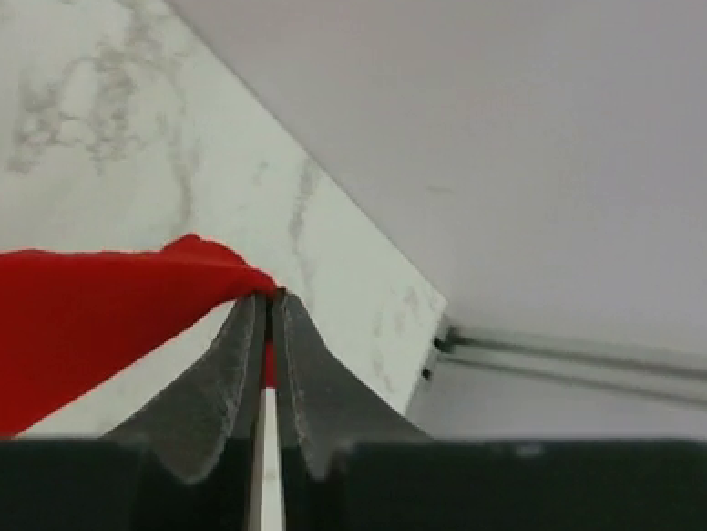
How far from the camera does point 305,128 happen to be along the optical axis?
0.469 m

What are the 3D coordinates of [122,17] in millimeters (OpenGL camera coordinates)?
(-129, 139, -379)

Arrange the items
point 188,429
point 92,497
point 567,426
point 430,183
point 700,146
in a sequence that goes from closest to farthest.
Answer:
point 92,497
point 188,429
point 700,146
point 430,183
point 567,426

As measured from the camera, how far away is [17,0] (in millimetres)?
334

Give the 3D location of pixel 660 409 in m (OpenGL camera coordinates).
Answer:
(0.224, -0.105, -0.559)

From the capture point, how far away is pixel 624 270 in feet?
1.574

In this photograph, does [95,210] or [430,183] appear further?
[430,183]

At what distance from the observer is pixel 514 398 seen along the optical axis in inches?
24.74

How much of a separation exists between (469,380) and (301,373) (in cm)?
58.0

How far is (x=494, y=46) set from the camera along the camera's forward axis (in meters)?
0.342

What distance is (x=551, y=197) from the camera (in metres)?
0.437

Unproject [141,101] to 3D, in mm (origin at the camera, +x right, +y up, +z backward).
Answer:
(-121, 94, -392)

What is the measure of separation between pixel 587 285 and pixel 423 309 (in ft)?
0.465

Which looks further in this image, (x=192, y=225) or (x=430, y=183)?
(x=430, y=183)

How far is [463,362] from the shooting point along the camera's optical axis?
2.184 ft

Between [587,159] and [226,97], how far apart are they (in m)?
0.216

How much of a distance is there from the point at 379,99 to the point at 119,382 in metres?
0.219

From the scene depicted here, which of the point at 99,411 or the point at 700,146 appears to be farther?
the point at 99,411

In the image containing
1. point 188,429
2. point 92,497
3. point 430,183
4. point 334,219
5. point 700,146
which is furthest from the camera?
point 334,219

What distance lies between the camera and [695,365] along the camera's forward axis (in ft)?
1.775

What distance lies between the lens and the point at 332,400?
0.295ft

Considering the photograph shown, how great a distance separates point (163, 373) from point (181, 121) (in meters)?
0.149

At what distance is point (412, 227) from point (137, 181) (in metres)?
0.221
